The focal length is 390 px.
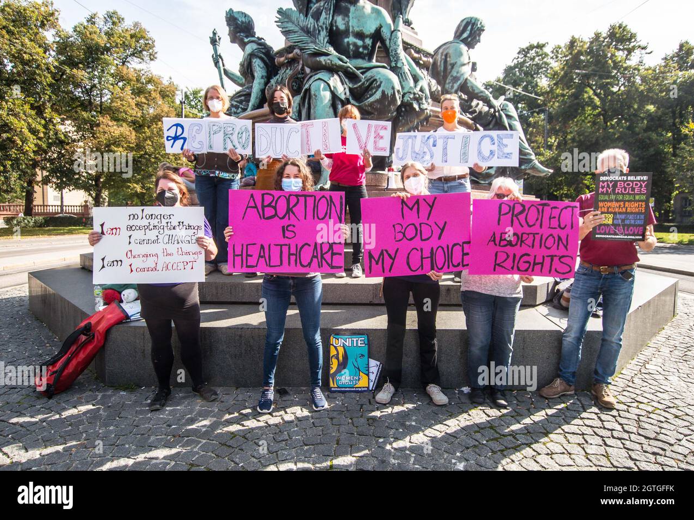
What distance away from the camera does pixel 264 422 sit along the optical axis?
11.3ft

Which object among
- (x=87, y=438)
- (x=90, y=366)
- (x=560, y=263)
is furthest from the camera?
(x=90, y=366)

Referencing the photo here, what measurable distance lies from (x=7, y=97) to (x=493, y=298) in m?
32.7

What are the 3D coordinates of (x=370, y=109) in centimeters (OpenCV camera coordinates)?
(45, -285, 737)

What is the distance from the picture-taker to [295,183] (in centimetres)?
371

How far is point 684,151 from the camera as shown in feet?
88.2

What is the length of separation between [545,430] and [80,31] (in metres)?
42.3

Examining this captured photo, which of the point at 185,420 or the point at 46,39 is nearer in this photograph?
the point at 185,420

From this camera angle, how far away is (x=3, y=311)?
7.33m

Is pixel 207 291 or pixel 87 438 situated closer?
pixel 87 438

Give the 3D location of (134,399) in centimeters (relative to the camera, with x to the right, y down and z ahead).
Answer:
(-211, 139, 387)

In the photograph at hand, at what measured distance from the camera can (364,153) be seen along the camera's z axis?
4649mm

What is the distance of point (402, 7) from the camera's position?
9.81 metres

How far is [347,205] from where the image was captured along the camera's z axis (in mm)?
5203

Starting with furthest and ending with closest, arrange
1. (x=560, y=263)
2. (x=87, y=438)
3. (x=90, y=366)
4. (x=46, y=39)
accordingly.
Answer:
(x=46, y=39) > (x=90, y=366) > (x=560, y=263) > (x=87, y=438)

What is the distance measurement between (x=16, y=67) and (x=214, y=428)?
33502mm

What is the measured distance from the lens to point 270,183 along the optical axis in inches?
185

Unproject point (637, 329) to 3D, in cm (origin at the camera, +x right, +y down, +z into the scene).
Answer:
(380, 91, 509)

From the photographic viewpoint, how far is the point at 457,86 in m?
8.86

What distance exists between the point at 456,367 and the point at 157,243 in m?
3.26

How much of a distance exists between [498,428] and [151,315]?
3.29 m

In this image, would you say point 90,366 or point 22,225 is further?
point 22,225
